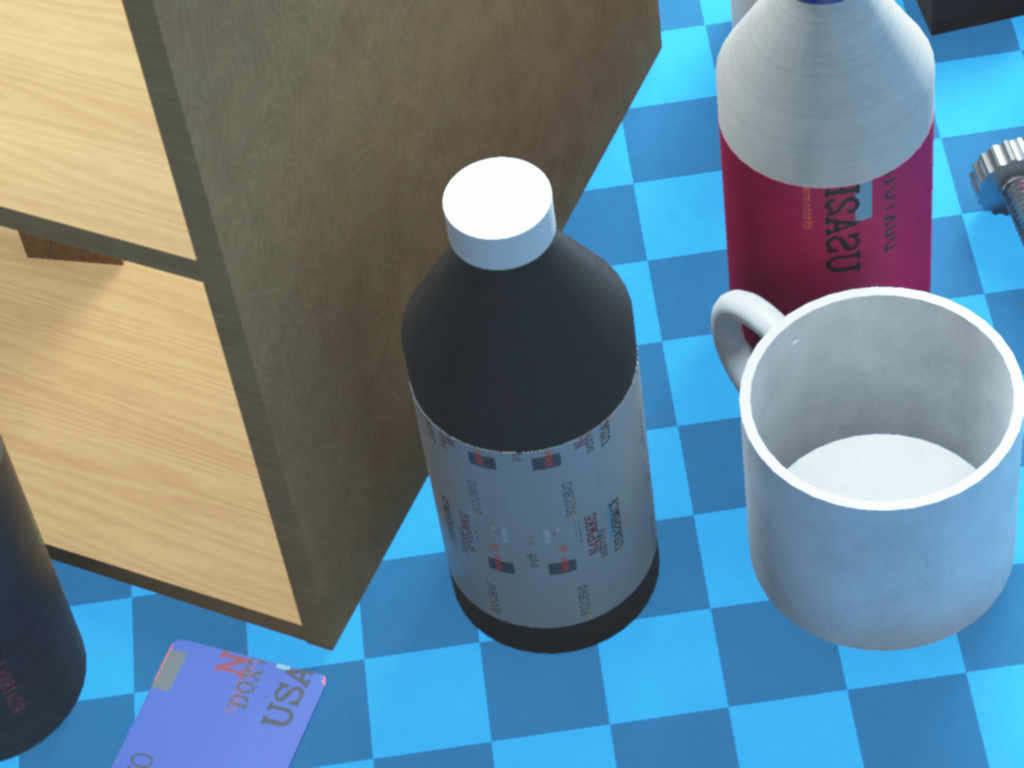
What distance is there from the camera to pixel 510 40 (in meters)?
0.91

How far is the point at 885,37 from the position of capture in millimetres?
844

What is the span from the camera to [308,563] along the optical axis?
0.87 m

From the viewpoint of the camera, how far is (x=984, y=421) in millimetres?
894

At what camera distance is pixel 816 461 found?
0.93 m

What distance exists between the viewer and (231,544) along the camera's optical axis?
924mm

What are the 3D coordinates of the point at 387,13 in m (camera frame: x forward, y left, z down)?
(0.813, 0.036, -0.106)

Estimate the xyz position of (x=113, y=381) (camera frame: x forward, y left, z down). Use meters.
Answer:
(0.972, 0.137, -0.001)

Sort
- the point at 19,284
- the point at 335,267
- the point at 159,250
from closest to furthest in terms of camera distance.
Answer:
the point at 159,250 < the point at 335,267 < the point at 19,284

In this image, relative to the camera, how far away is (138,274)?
100.2cm

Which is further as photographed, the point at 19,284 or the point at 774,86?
the point at 19,284

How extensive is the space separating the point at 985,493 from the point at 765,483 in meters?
0.07

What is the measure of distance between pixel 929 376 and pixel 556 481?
144mm

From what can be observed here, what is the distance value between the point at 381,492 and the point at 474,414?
0.11 meters

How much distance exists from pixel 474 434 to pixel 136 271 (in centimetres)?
23.3

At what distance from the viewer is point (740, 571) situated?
0.91 m

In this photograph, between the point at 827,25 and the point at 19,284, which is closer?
the point at 827,25
